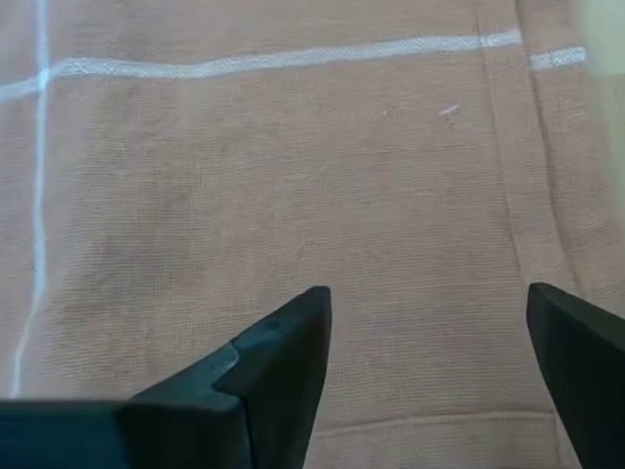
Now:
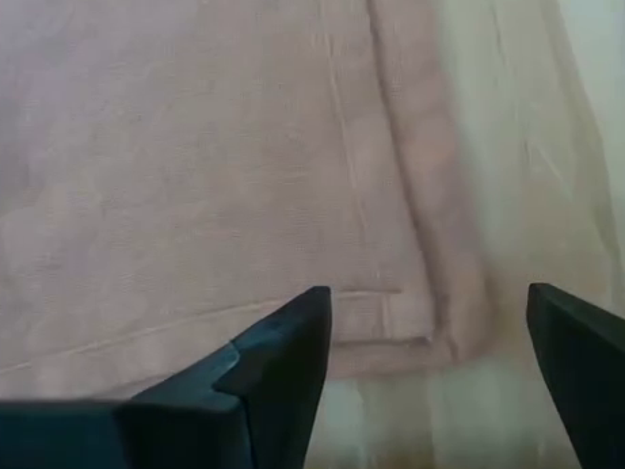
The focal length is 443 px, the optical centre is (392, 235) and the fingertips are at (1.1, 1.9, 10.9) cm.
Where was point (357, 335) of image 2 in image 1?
[530, 463]
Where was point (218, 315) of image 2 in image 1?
[376, 426]
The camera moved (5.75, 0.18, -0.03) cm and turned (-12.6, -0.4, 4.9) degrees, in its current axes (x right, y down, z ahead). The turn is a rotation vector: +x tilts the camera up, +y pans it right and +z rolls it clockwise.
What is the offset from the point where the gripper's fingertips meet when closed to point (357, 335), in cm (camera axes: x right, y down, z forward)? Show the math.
Same point in image 1: (530, 463)
Lens distortion: small
Corrected for the turn = (530, 463) rotated by (12.6, 0.4, -4.9) degrees = (536, 340)
Disparity in x = 536 - 357 = 179 px
Pixels from centre = 536 - 392 = 144 px
Depth = (focal length × move right - pixels from centre × move ahead) / disparity = (443 × 5.75 - 144 × (-0.03)) / 179 = (2547.25 - (-4.32)) / 179 = 2551.57 / 179 = 14.3 cm
Right of the camera = (x - centre x) × depth / focal length = (357 - 392) × 14.3 / 443 = -1.1 cm
Down from the camera = (y - centre y) × depth / focal length = (335 - 235) × 14.3 / 443 = 3.2 cm
Offset = (right, down, depth) - fingertips = (-1.1, 3.2, 14.3) - (1.1, 1.9, 10.9) = (-2.2, 1.3, 3.4) cm
Would the fingertips close on that exact spot? no
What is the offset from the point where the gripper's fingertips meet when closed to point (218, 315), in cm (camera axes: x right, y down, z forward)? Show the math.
Same point in image 1: (376, 426)
Lens distortion: small
Corrected for the turn = (376, 426) rotated by (12.6, 0.4, -4.9) degrees = (391, 319)
Disparity in x = 391 - 218 = 173 px
Pixels from centre = 391 - 392 = -1 px
Depth = (focal length × move right - pixels from centre × move ahead) / disparity = (443 × 5.75 - (-1) × (-0.03)) / 173 = (2547.25 - 0.03) / 173 = 2547.22 / 173 = 14.7 cm
Right of the camera = (x - centre x) × depth / focal length = (218 - 392) × 14.7 / 443 = -5.8 cm
Down from the camera = (y - centre y) × depth / focal length = (315 - 235) × 14.7 / 443 = 2.7 cm
Offset = (right, down, depth) - fingertips = (-5.8, 2.7, 14.7) - (1.1, 1.9, 10.9) = (-6.9, 0.8, 3.8) cm
Would the fingertips close on that exact spot? no
